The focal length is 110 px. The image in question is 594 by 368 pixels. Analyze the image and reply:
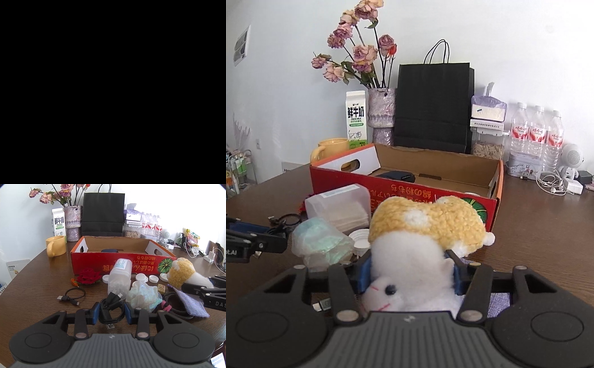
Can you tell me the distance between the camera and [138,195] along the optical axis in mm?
563

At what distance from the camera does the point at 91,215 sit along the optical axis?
0.546 metres

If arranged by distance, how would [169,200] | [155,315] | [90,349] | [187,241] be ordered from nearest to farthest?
1. [90,349]
2. [155,315]
3. [169,200]
4. [187,241]

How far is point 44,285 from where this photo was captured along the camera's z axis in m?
0.251

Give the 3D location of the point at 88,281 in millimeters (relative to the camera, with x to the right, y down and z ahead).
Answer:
(-55, 7, 242)

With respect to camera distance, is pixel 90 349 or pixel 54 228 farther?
pixel 54 228

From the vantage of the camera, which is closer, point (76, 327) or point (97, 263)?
point (76, 327)

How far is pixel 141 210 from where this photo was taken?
0.628 metres

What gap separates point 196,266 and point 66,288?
2.028 feet

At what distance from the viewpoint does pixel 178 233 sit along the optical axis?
2.391ft

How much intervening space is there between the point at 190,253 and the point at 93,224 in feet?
2.472

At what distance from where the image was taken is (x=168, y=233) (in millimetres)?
672

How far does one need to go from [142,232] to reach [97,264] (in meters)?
0.543

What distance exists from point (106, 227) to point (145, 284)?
52.6 centimetres

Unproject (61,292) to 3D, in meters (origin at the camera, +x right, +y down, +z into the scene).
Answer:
(-0.123, 0.034, 0.233)

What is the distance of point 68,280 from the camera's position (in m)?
0.276

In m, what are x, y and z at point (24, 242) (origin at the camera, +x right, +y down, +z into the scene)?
(-0.769, -0.316, 0.649)

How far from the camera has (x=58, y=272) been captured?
304 mm

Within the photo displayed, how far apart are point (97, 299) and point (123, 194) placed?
23.60 inches

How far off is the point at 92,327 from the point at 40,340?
0.132 metres

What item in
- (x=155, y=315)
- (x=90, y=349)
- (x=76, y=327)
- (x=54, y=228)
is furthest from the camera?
(x=54, y=228)

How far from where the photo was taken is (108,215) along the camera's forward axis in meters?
0.551

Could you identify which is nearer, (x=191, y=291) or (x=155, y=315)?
(x=155, y=315)
